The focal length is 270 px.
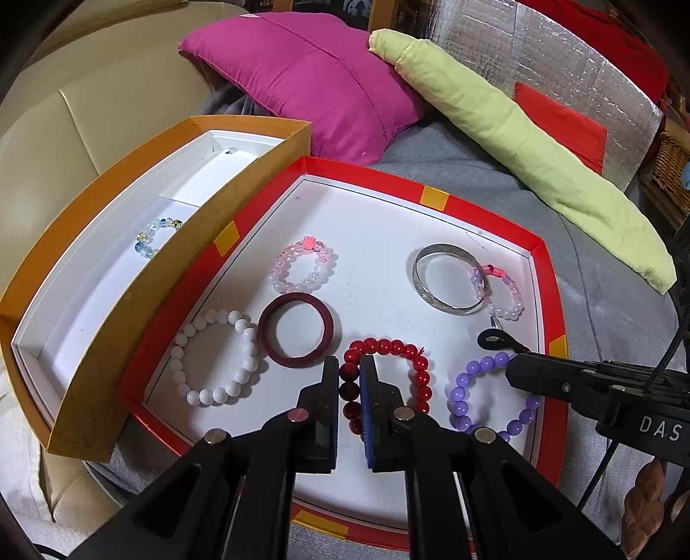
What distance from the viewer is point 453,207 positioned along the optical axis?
0.23 meters

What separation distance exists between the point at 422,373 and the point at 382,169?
230mm

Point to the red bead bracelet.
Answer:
(388, 378)

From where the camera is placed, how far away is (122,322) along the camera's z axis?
0.354 feet

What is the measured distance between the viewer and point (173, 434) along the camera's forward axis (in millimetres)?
114

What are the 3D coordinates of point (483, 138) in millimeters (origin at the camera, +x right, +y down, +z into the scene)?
(217, -245, 319)

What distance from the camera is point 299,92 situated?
0.25 meters

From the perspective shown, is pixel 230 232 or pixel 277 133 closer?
pixel 230 232

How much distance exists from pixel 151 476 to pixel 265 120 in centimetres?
35.1

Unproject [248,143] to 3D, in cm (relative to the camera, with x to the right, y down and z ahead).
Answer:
(-11.2, -17.7, 25.9)

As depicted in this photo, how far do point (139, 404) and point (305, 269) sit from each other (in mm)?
152

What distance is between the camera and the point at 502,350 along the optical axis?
0.16 meters

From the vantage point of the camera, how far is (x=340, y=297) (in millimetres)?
180

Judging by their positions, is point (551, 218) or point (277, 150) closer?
point (277, 150)

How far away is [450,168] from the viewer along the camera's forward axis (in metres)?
0.32

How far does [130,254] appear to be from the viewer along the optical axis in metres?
0.18

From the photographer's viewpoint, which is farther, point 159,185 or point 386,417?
point 159,185

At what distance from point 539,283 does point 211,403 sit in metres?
0.28
